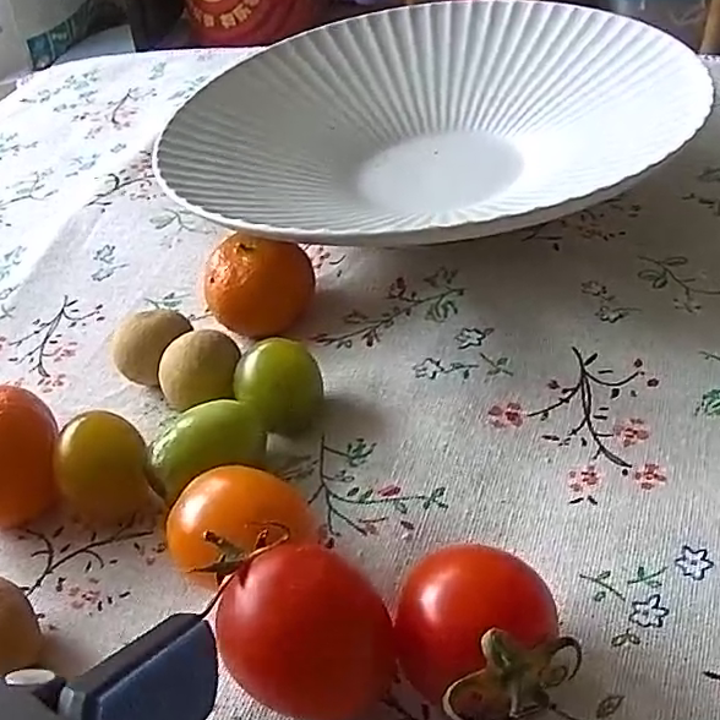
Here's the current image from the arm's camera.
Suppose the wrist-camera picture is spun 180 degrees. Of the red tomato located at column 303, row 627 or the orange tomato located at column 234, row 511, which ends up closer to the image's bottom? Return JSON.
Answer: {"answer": "the orange tomato"}
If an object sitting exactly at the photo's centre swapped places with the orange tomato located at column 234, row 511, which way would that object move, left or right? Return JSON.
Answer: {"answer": "left"}
